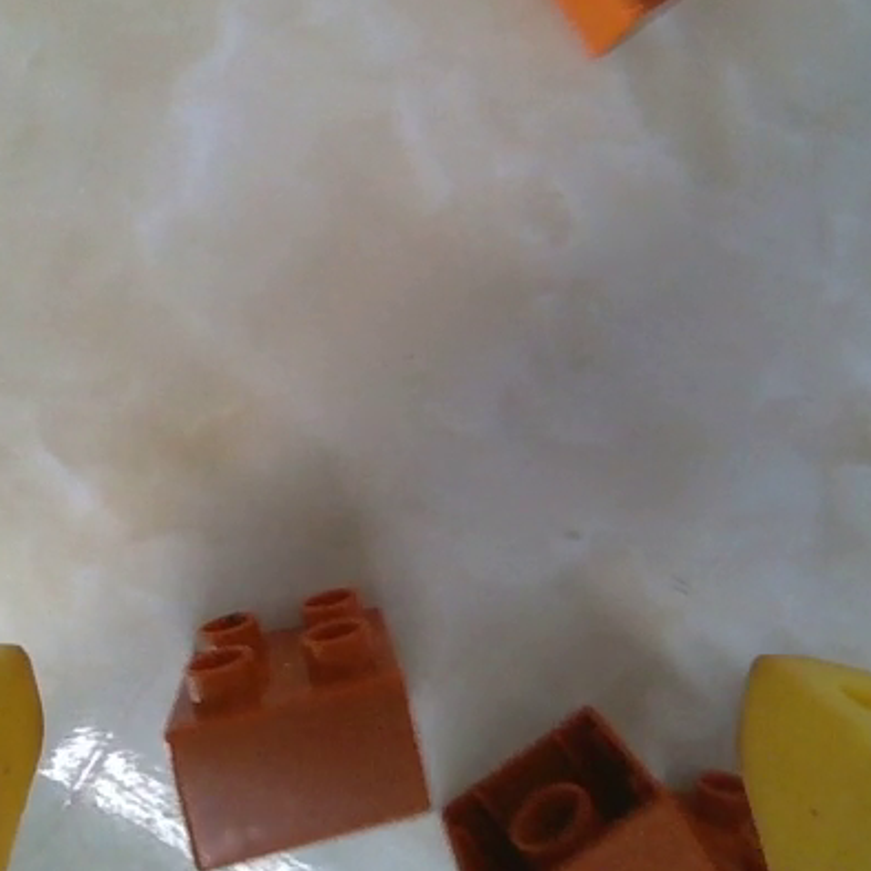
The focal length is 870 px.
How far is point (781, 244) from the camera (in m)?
0.148
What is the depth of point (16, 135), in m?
0.136
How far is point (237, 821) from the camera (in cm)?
11.0
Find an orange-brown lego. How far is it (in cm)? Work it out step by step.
Pixel: (290, 735)
Edge pixels: (171, 752), (406, 698)
Span in pixels = √((406 − 171)² + (752 − 698)²) = 241 px
True span ≈ 3.0 cm
Distance from the camera = focal length × true span / span in pixels = 870 × 3.0 / 241 = 10.8 cm
